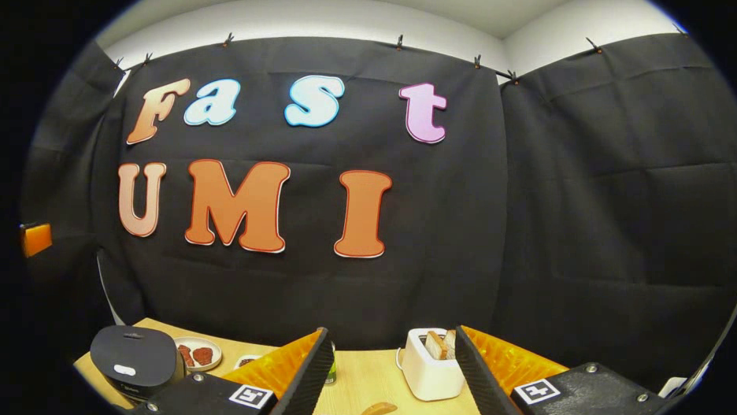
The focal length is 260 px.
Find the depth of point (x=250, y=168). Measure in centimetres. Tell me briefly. I'd say 74.2 cm.
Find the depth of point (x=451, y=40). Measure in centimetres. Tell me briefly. I'd say 98.5 cm.
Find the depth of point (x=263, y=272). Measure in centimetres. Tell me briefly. I'd say 75.2 cm.
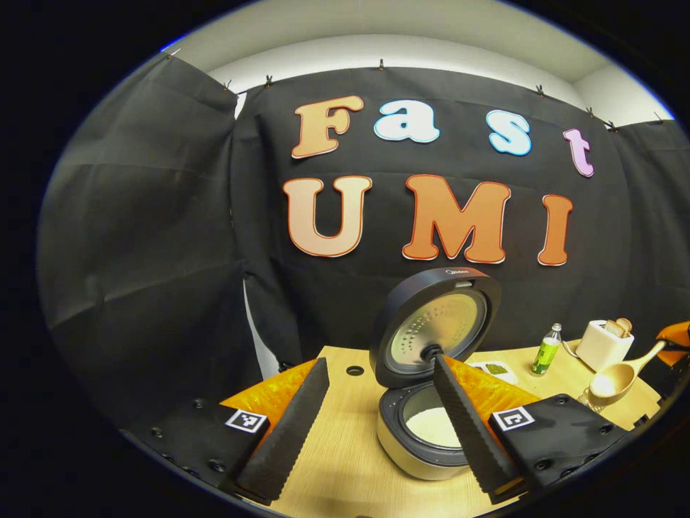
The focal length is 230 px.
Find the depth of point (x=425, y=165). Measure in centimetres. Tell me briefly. I'd say 68.3 cm.
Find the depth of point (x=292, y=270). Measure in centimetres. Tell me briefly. I'd say 92.6 cm.
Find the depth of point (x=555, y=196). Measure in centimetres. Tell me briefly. I'd say 56.3 cm.
